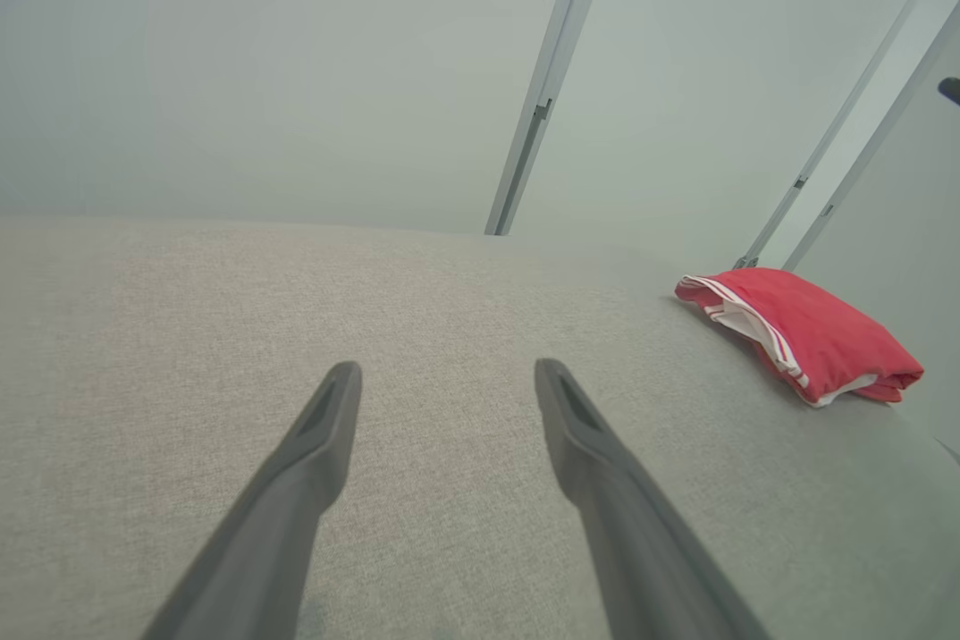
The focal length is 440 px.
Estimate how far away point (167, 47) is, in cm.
48.7
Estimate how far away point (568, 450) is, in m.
0.081
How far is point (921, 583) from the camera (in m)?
0.262
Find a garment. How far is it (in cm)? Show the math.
Pixel: (804, 335)
Opposite edges: (729, 271), (892, 402)
Size in the image = sqrt((892 - 729)^2 + (402 - 271)^2) = 209 px
True size ≈ 20.0 cm
Depth = focal length * true size / size in the image = 440 * 20.0 / 209 = 42.1 cm
